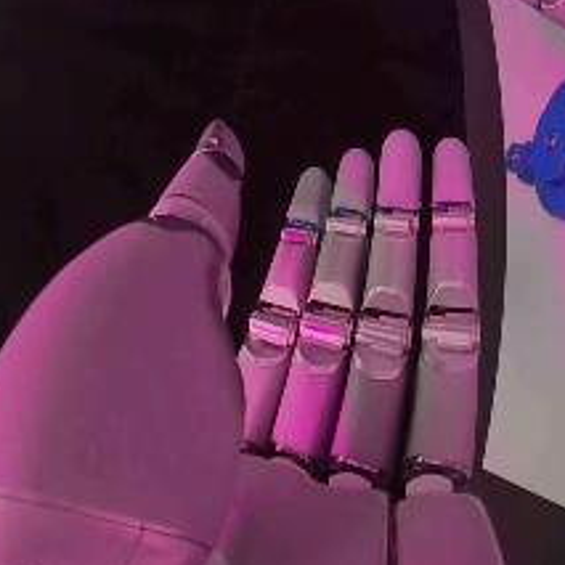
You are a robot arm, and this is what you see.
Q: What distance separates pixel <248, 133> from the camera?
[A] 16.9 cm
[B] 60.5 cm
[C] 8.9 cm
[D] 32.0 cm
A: [B]
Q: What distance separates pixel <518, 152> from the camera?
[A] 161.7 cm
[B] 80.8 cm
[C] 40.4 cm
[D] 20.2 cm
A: [D]
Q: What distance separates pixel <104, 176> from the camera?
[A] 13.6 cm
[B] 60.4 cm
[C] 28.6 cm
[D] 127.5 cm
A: [B]
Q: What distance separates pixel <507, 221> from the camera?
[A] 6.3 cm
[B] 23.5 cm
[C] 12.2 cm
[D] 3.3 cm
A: [B]
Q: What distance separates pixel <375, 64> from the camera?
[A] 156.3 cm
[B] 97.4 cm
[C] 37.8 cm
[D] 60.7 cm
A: [D]
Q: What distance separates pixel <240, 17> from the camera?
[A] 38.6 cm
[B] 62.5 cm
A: [B]
